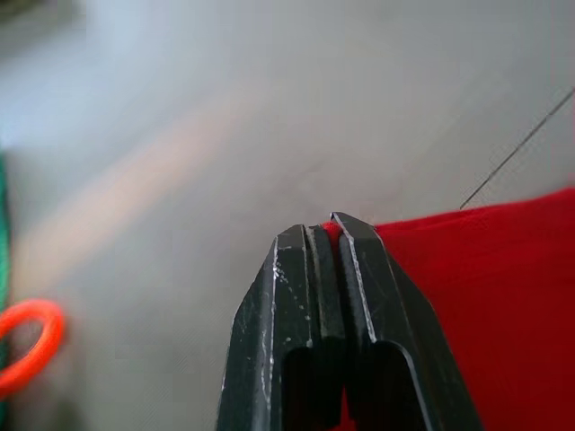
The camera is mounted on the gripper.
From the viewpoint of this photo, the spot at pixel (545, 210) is 110 mm away.
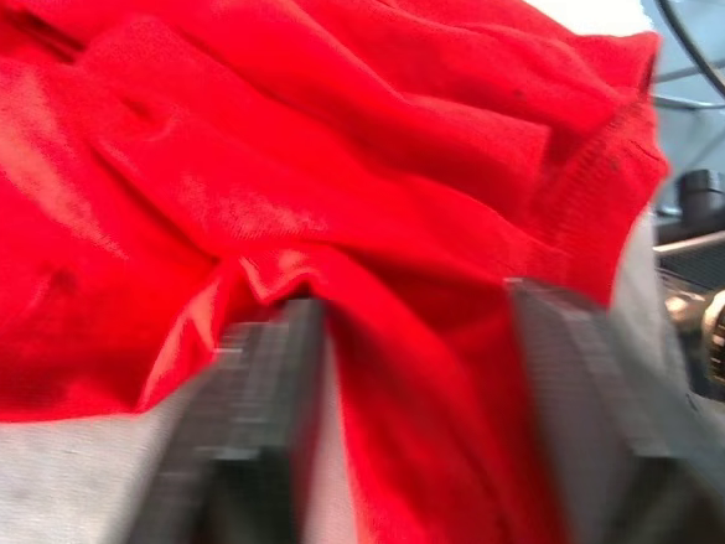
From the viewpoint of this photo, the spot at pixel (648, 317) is 116 mm away.
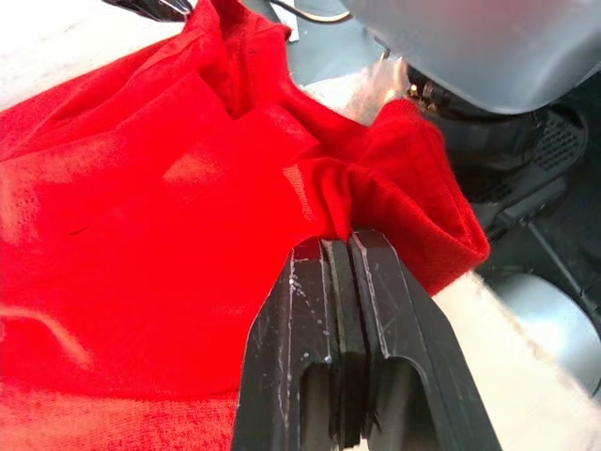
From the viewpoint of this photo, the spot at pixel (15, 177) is 118 mm away.
